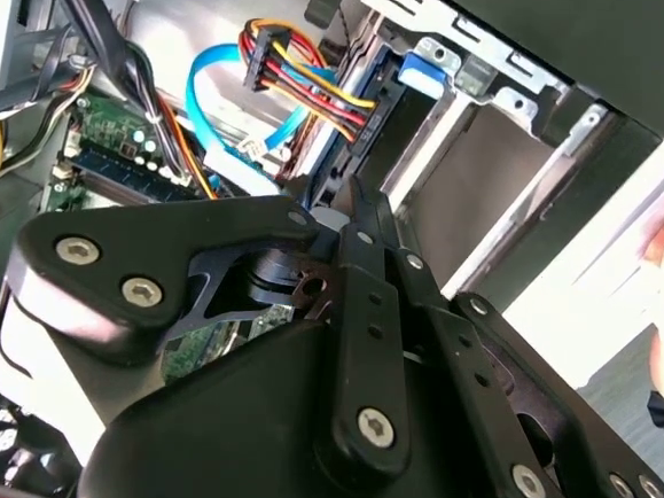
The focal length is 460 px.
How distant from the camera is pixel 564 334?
1.405 feet

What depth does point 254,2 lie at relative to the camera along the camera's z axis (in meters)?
0.290

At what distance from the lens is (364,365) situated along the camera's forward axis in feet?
0.246

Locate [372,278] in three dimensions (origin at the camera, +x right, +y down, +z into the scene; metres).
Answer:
(0.009, 0.006, 0.101)

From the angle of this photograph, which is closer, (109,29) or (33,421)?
(109,29)

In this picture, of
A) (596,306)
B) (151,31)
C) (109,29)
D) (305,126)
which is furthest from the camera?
(596,306)

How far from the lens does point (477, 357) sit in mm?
91

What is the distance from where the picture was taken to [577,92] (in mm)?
154

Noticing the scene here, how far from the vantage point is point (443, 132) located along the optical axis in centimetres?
17.6

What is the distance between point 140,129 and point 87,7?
5.41 inches

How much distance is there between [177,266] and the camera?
0.080 metres

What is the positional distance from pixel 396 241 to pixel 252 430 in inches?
3.19

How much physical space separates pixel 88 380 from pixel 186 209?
40 mm

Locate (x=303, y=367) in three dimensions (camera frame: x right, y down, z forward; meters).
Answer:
(-0.005, 0.020, 0.079)

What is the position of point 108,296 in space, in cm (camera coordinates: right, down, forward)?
(-3.3, 0.7, 6.7)

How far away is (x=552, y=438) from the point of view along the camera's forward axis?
0.314ft

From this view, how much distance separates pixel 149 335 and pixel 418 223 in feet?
0.902

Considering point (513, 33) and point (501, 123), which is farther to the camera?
point (501, 123)

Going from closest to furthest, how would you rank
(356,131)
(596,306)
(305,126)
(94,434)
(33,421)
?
(94,434) < (356,131) < (305,126) < (33,421) < (596,306)

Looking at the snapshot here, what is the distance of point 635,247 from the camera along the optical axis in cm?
37.9

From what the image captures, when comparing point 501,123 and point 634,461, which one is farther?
point 501,123

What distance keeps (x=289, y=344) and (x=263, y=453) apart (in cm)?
2.3

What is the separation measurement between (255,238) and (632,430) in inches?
84.93
